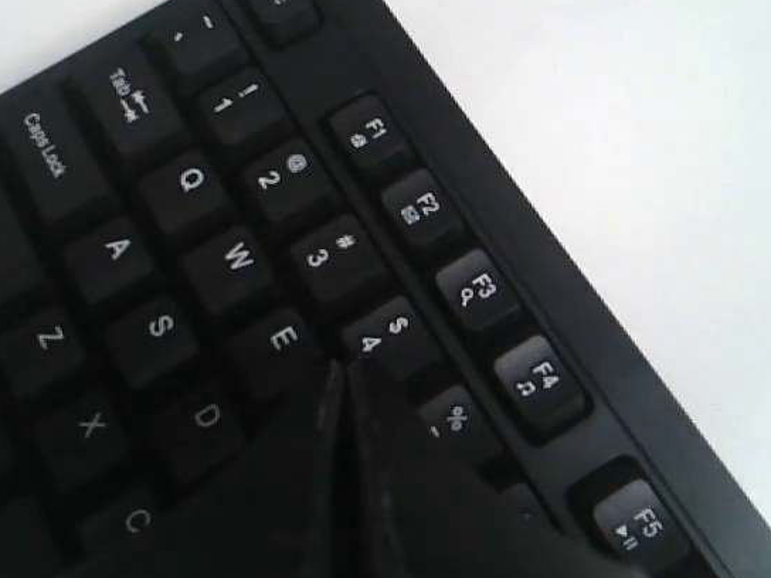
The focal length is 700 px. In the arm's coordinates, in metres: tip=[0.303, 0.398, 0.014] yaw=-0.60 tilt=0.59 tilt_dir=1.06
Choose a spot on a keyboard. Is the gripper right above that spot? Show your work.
Keyboard: at (240, 194)
Going straight down, the gripper lands at: (344, 445)
Gap right in the picture ≈ -0.021 m
Gap up in the picture ≈ 0.049 m
Picture right, in the arm's axes = (cos(yaw), sin(yaw)) = (cos(-0.60), sin(-0.60)) = (0.825, -0.565)
Picture up, in the arm's axes = (-sin(yaw), cos(yaw)) = (0.565, 0.825)
Move = gap right · picture right + gap up · picture up = -0.021 · (0.825, -0.565) + 0.049 · (0.565, 0.825) = (0.010, 0.052) m
Goal = tip + move = (0.303, 0.398) + (0.010, 0.052) = (0.313, 0.450) m
Distance to move = √(0.010² + 0.052²) = 0.053 m
Lined up (within 0.02 m)? 0.053 ≥ 0.02, so no
